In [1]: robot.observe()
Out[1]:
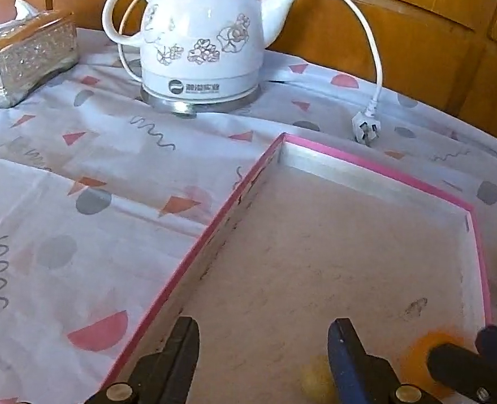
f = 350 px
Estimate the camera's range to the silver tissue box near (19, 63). 371 millimetres
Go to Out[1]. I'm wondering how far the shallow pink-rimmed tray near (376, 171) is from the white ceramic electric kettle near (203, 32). 218 millimetres
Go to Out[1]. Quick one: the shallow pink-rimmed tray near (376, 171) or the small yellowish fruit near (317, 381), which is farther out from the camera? the shallow pink-rimmed tray
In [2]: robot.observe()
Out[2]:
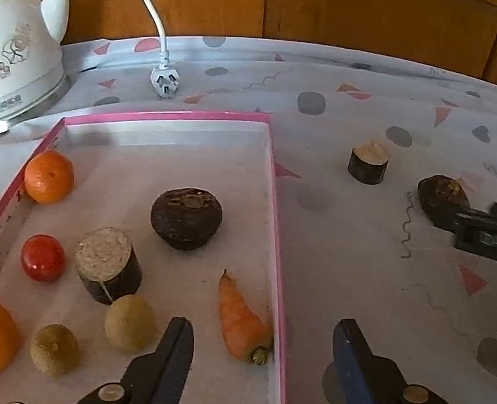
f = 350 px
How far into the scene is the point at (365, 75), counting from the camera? 425 millimetres
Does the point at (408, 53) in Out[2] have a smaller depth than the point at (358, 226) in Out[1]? no
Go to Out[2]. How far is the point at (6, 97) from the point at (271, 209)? 328 millimetres
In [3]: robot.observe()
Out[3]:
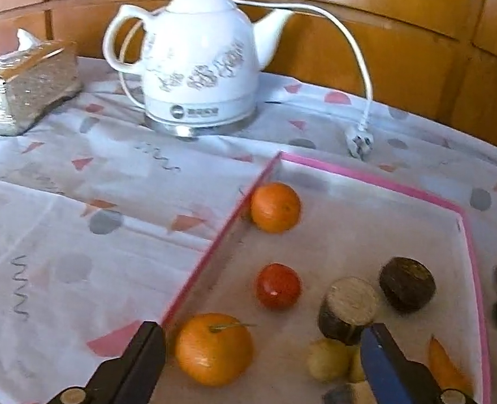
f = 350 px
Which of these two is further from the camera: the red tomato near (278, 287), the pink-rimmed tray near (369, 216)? the pink-rimmed tray
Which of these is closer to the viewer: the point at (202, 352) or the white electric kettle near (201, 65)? the point at (202, 352)
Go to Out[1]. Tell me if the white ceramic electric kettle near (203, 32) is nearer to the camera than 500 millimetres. yes
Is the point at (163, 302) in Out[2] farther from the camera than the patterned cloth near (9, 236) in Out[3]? no
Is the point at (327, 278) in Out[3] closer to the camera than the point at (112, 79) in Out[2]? yes
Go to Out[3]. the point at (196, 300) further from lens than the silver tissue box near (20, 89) no
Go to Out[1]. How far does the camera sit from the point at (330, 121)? 398 millimetres
